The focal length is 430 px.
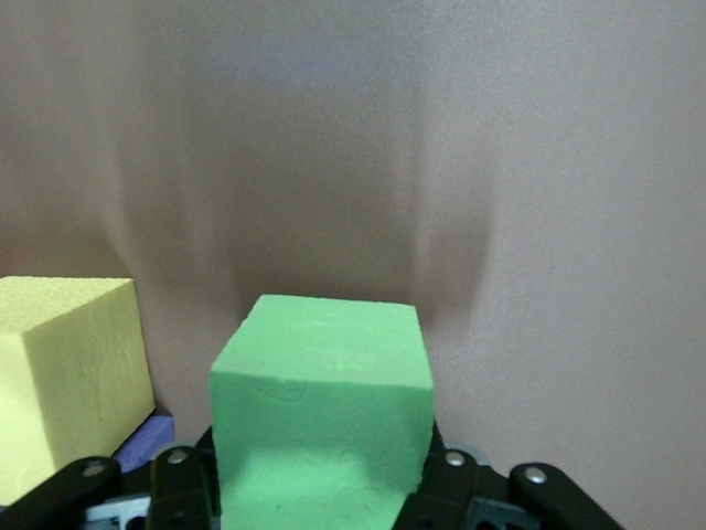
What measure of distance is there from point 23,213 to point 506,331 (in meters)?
0.207

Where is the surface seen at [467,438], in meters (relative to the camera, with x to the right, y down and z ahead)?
(0.049, 0.075, 0.189)

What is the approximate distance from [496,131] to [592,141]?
0.035 meters

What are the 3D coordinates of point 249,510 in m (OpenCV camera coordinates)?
(-0.031, 0.069, 0.121)

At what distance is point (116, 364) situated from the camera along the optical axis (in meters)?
0.170

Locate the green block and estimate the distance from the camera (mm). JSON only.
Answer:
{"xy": [321, 414], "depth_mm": 113}

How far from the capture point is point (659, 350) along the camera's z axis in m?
0.172

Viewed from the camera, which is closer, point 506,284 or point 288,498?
point 288,498

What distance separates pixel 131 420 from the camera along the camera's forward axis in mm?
180

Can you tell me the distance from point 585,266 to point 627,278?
0.057 ft

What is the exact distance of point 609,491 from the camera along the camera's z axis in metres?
0.190

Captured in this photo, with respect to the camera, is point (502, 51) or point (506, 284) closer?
point (502, 51)

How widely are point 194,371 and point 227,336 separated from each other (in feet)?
0.081

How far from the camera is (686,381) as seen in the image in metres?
0.174

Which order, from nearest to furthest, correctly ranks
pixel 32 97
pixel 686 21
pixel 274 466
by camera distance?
1. pixel 274 466
2. pixel 686 21
3. pixel 32 97

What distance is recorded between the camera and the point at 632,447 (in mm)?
184

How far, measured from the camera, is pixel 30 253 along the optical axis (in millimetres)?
182

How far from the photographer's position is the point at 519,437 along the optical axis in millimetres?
187
